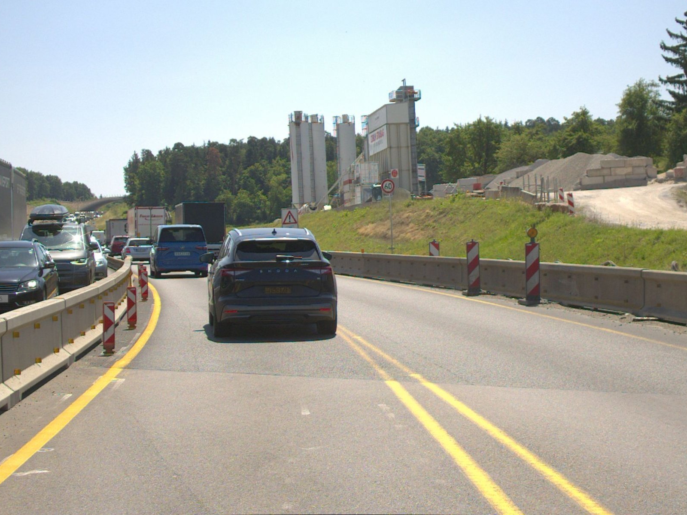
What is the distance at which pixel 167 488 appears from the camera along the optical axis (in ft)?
29.4

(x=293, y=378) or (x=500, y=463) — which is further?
(x=293, y=378)

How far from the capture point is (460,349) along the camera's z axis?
18817 millimetres

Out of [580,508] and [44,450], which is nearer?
[580,508]

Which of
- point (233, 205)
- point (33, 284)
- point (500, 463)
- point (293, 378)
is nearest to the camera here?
point (500, 463)

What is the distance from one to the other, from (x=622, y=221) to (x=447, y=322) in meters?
42.8

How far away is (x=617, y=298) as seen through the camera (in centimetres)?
2598

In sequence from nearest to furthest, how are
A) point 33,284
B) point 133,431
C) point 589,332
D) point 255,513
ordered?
point 255,513
point 133,431
point 589,332
point 33,284

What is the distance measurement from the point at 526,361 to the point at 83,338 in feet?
17.6

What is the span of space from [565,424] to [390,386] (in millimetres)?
3308

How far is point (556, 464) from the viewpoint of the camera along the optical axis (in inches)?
380

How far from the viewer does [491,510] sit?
26.4ft

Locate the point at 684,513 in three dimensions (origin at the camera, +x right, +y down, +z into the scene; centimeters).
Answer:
(184, 137, 796)

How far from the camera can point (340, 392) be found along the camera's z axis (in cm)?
1432

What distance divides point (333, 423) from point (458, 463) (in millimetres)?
2213

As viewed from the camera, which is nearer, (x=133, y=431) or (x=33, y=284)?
(x=133, y=431)

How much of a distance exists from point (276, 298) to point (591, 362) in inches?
202

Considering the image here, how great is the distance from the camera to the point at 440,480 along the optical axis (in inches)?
357

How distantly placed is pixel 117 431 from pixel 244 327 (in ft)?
29.6

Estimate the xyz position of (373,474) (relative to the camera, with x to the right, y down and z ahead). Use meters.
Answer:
(0.19, 1.38, 9.38)

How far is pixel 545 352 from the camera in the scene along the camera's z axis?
18.4 m

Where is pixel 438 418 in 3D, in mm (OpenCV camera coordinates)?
(785, 1326, 12212)

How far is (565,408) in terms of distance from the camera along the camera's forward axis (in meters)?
13.0
